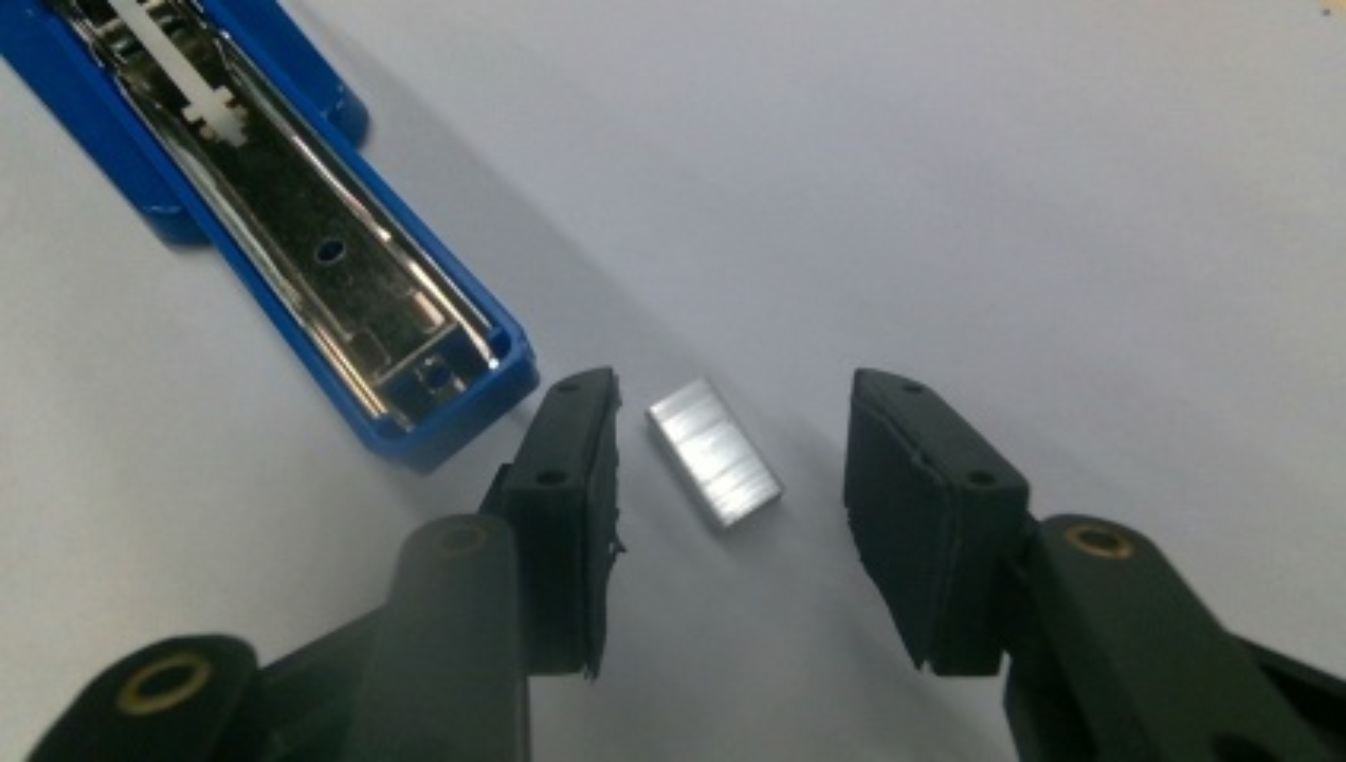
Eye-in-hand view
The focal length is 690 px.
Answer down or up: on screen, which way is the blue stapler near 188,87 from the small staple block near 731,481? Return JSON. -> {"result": "up"}
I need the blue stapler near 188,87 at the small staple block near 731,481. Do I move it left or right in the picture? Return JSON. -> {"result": "right"}
